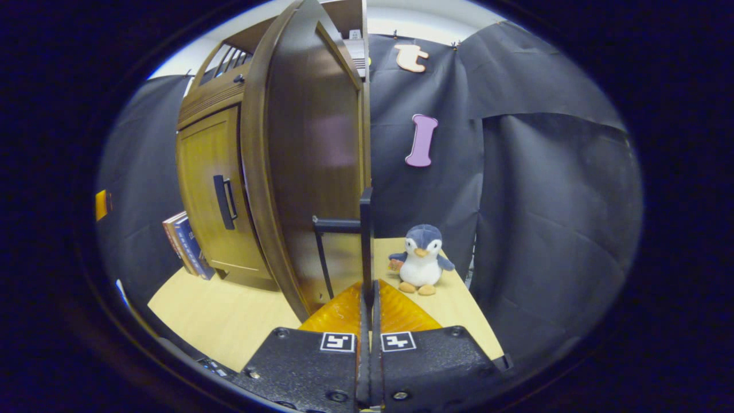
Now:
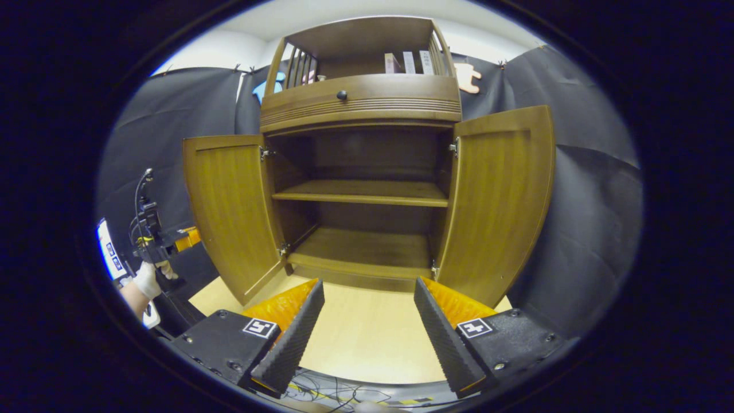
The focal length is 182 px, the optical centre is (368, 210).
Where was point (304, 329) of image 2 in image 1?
on the gripper
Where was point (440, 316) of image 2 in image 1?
on the gripper
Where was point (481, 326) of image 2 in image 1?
on the gripper
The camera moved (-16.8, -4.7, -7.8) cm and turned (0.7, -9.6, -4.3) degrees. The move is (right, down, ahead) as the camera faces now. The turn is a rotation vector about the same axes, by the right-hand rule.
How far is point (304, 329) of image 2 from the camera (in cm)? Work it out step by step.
Same point in image 1: it moves with the camera, so can't triangulate
Depth: about 8.7 cm
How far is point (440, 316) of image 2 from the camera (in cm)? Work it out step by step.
Same point in image 1: it moves with the camera, so can't triangulate
Depth: about 8.5 cm
